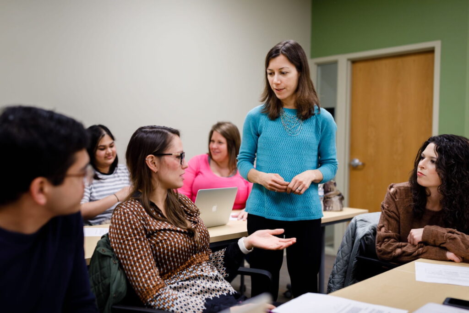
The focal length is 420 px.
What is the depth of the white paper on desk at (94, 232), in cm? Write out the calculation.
Edge pixels: (83, 231), (108, 232)
Actual size ≈ 12.6 cm
Apparent size = sqrt((108 - 83)^2 + (232 - 231)^2) = 25 px
Depth = focal length * actual size / apparent size = 420 * 12.6 / 25 = 211.7 cm
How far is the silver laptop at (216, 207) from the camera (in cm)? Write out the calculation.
Edge pixels: (194, 201), (234, 201)
Actual size ≈ 21.7 cm
Apparent size = 234 - 194 = 40 px
Depth = focal length * actual size / apparent size = 420 * 21.7 / 40 = 227.8 cm
